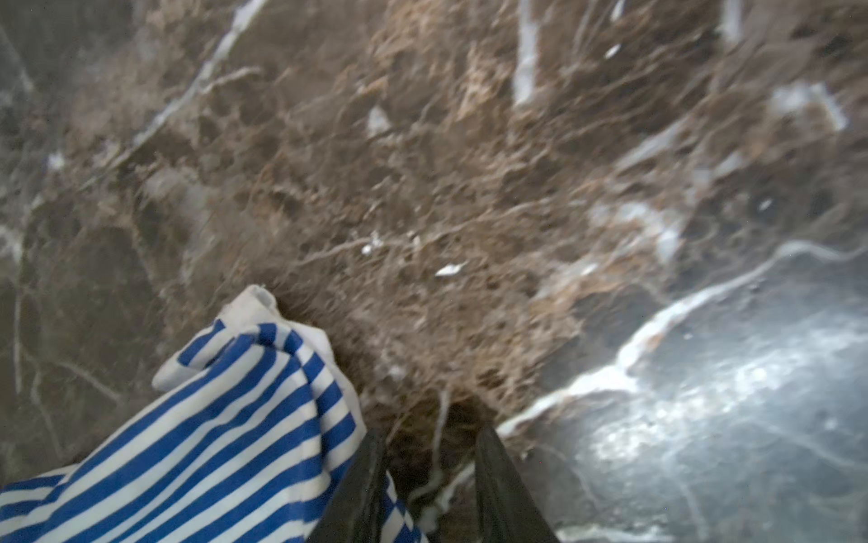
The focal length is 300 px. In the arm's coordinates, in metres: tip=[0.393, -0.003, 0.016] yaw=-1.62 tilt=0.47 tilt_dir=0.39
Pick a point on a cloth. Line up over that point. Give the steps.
Cloth: at (227, 464)
Going straight down, the gripper lands at: (433, 433)
Offset right in the picture ≈ -0.066 m
Offset up in the picture ≈ -0.008 m
Picture right, in the arm's axes = (cos(yaw), sin(yaw)) = (cos(-1.62), sin(-1.62)) = (-0.049, -0.999)
Picture up, in the arm's axes = (-sin(yaw), cos(yaw)) = (0.999, -0.049)
Move = offset right · picture right + offset up · picture up = -0.066 · (-0.049, -0.999) + (-0.008) · (0.999, -0.049) = (-0.005, 0.066) m
New position = tip + move = (0.393, -0.003) + (-0.005, 0.066) = (0.388, 0.063) m
Length of the move = √((-0.005)² + 0.066²) = 0.066 m
Lined up before moving (within 0.02 m)? 0.066 ≥ 0.02, so no
